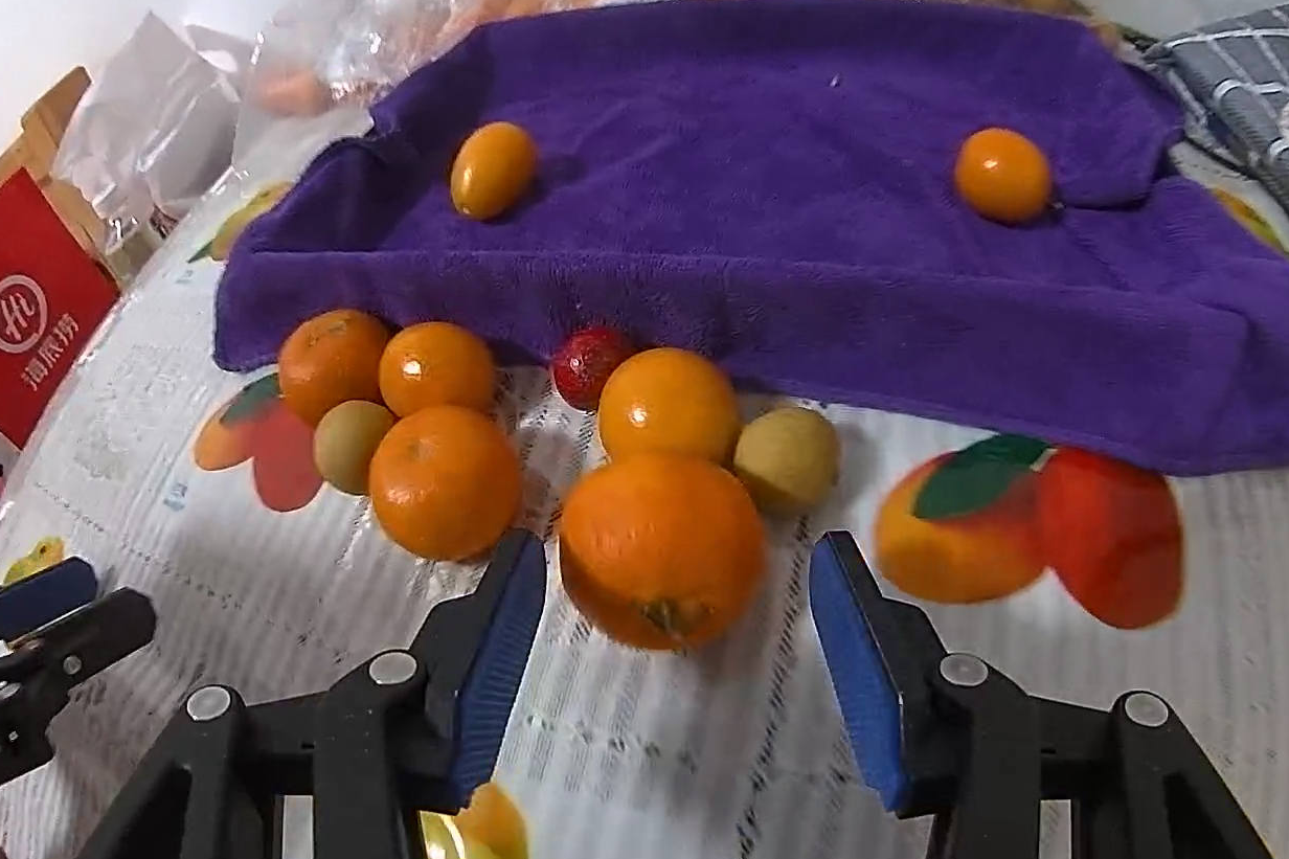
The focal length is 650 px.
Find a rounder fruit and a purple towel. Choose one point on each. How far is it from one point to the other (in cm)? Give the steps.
Rounder fruit: pixel (661, 536), depth ≈ 10.9 cm
Purple towel: pixel (743, 190), depth ≈ 22.4 cm
Offset in the image plane ≈ 9.9 cm
Depth offset = 22.4 - 10.9 = 11.5 cm
Distance = √(offset in the image plane² + depth offset²) = √(9.9² + 11.5²) = 15.2 cm
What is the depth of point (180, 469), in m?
0.195
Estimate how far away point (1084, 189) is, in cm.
18.6
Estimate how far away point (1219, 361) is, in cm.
11.8
